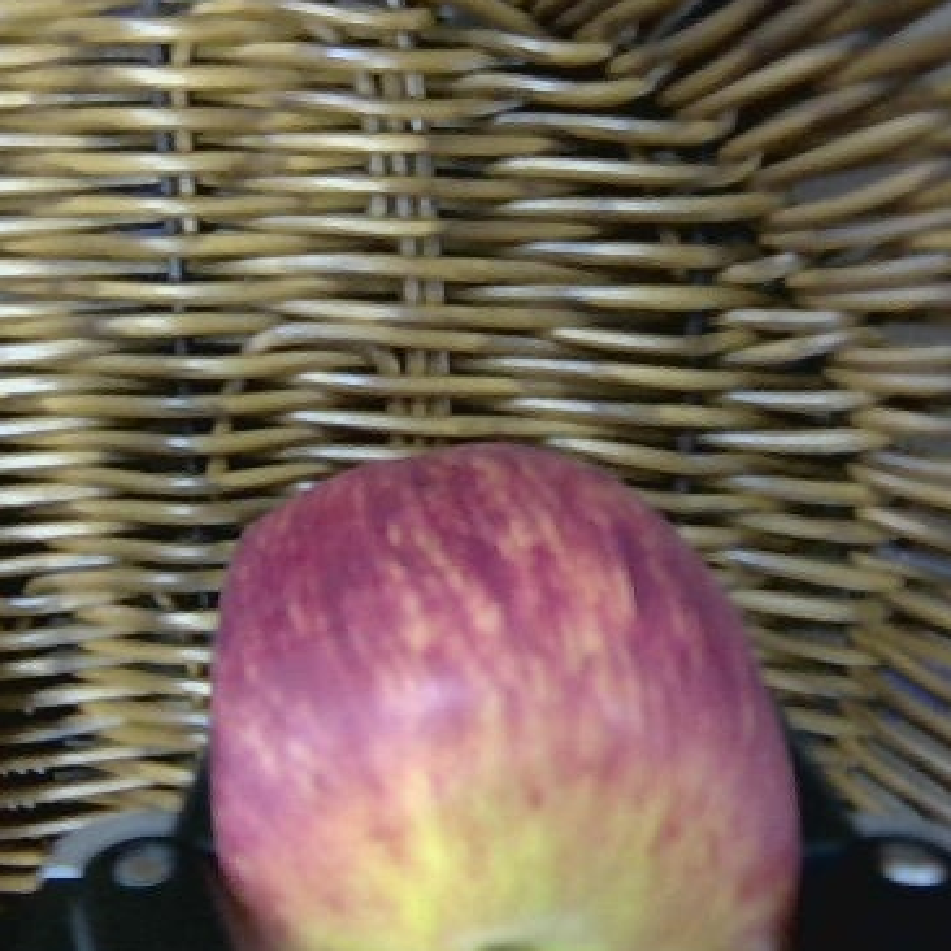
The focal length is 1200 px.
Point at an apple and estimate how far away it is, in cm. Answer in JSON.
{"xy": [500, 754], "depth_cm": 9.8}
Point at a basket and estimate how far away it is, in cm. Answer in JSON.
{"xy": [84, 144], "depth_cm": 15.2}
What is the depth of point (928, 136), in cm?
13.1
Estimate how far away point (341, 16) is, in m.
0.145
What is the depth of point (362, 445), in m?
0.162
